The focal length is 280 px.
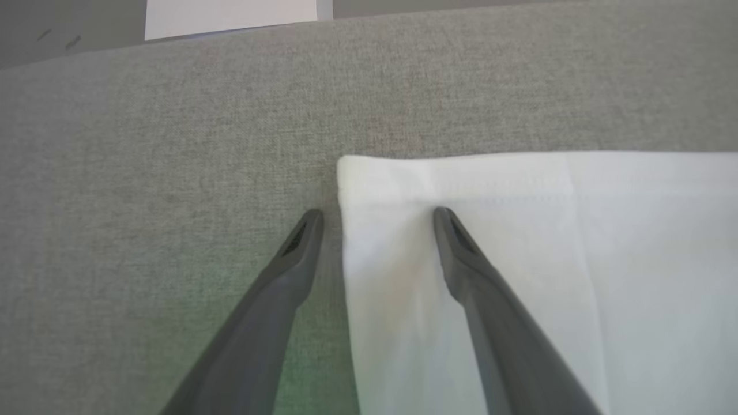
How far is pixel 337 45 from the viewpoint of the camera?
0.437ft

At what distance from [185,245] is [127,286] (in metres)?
0.030

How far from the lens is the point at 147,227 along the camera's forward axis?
0.398 ft

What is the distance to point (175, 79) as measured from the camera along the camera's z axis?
132mm

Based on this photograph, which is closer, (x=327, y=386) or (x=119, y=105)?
(x=327, y=386)

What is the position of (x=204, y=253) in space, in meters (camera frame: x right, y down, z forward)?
(-0.069, 0.024, 0.119)

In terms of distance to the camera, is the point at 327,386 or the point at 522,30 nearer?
the point at 327,386

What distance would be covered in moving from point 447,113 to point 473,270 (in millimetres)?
74

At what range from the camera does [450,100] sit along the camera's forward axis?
126 mm

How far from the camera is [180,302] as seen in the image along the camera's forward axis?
0.116 meters

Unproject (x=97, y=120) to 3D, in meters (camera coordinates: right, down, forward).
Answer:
(-0.128, -0.036, 0.128)

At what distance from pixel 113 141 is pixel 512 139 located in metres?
0.181

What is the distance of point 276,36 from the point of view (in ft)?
0.444

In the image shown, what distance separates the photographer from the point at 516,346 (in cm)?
6.0

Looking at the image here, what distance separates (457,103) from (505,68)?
0.029 metres

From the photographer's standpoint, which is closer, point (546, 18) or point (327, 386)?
point (327, 386)

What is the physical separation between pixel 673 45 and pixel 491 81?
96 millimetres

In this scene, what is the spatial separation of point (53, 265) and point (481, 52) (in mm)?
218

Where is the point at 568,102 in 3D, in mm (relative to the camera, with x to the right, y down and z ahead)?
(90, -42, 125)

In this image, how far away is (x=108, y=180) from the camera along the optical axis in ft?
0.410

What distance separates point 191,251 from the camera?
0.391 feet
